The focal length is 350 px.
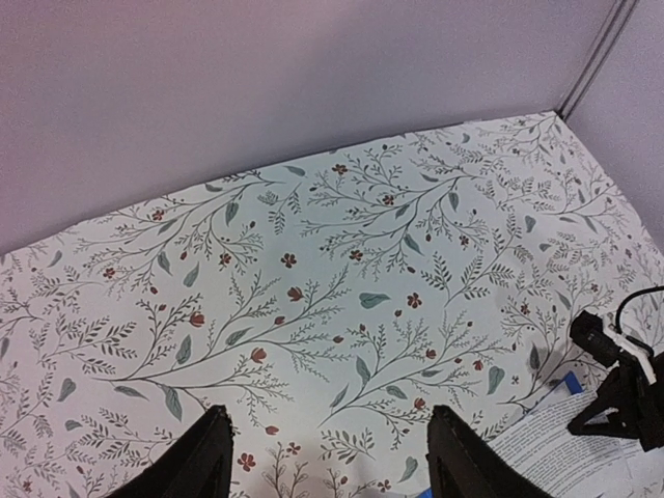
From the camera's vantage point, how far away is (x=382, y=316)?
35.9 cm

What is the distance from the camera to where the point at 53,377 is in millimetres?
289

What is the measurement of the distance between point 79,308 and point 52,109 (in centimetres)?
22.0

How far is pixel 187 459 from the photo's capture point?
6.4 centimetres

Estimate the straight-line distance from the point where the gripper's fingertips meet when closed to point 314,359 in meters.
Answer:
0.248

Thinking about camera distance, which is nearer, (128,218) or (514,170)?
(128,218)

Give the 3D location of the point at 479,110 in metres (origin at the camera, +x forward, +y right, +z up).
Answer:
(0.530, 0.254, 0.224)

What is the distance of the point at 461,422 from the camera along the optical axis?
3.15 inches

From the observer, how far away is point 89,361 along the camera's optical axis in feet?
0.999

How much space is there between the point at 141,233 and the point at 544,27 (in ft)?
2.116

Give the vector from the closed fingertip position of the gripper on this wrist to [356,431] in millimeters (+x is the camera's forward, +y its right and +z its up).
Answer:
(207, 25, -123)

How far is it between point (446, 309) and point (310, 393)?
0.558 feet

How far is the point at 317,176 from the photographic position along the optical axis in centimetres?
44.4

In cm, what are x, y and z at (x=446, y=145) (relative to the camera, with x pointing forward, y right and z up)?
(49.6, 17.6, 14.6)

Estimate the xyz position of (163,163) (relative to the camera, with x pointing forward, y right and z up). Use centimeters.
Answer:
(38.6, -19.8, 9.6)

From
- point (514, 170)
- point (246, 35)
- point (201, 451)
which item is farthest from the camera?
point (514, 170)

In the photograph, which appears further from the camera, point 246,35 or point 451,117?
point 451,117

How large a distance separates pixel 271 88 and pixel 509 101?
16.94 inches

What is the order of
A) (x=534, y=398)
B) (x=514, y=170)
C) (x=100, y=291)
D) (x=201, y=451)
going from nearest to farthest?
(x=201, y=451) < (x=534, y=398) < (x=100, y=291) < (x=514, y=170)

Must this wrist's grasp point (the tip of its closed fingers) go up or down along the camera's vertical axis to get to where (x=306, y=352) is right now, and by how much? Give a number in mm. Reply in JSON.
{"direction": "down", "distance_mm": 54}

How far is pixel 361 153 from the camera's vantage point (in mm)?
471

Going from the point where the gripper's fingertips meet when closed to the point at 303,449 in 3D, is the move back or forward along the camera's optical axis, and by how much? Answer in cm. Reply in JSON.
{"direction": "forward", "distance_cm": 19.5}

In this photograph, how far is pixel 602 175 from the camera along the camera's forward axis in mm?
511

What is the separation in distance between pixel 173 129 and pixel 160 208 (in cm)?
10.5

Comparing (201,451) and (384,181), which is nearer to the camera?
(201,451)

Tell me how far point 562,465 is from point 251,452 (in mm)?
332

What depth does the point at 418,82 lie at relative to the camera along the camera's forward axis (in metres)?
0.434
